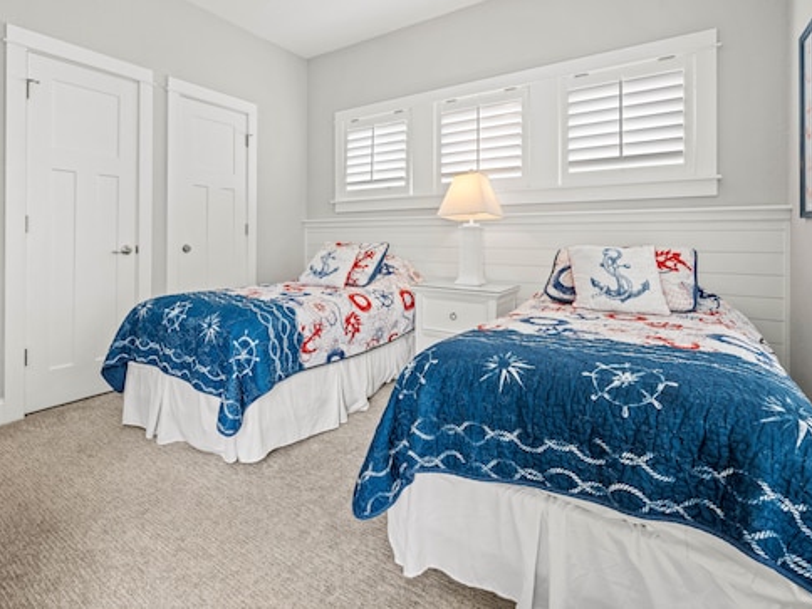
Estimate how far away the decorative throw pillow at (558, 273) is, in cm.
256.2
